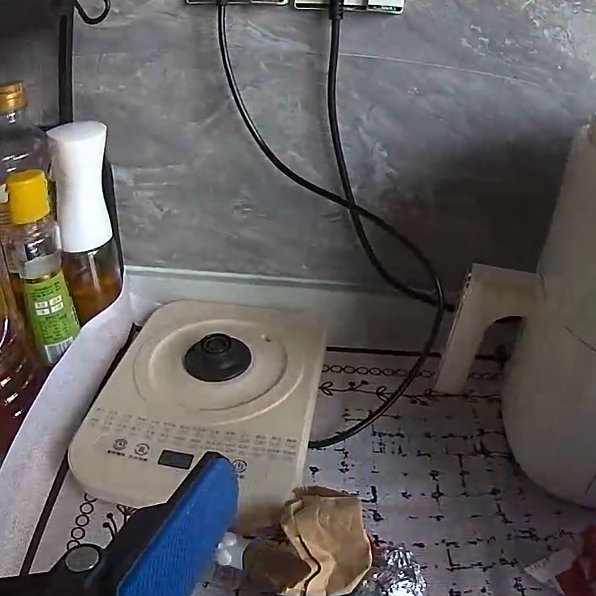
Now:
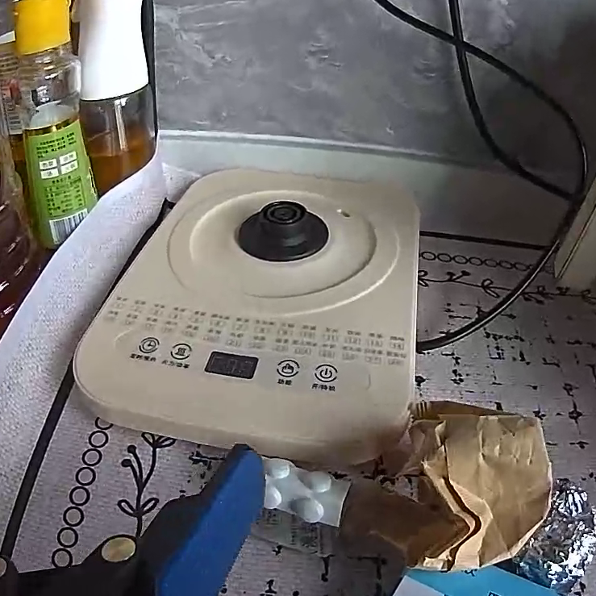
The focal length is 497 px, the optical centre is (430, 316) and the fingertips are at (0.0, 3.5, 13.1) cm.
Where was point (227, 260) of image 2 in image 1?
[175, 380]
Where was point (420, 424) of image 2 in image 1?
[290, 502]
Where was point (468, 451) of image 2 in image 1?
[311, 520]
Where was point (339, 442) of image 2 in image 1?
[244, 513]
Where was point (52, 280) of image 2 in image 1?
[50, 393]
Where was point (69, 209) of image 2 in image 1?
[59, 337]
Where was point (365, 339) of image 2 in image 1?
[269, 441]
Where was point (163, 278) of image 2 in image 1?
[130, 394]
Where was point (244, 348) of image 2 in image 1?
[185, 447]
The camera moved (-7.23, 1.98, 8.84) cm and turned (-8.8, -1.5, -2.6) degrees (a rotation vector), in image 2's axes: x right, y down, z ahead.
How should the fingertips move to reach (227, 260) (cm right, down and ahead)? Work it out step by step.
Match in image 1: (175, 380)
Lens distortion: too large to triangulate
Depth ≈ 27.1 cm
Right of the camera ≈ -11.8 cm
Down from the camera ≈ -3.3 cm
Offset = (right, down, depth) − fingertips = (-11.8, -3.3, 27.1) − (0.0, 3.5, 13.1) = (-11.8, -6.8, 14.0) cm
Between the fingers? no
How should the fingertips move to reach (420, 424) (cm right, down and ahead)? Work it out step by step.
Match in image 1: (290, 502)
Lens distortion: too large to triangulate
Depth ≈ 18.6 cm
Right of the camera = (x − centre x) × depth ÷ focal length = (420 − 430) × 18.6 ÷ 497 = -0.4 cm
Down from the camera = (y − centre y) × depth ÷ focal length = (424 − 316) × 18.6 ÷ 497 = 4.0 cm
Offset = (right, down, depth) − fingertips = (-0.4, 4.0, 18.6) − (0.0, 3.5, 13.1) = (-0.4, 0.5, 5.5) cm
Between the fingers? no
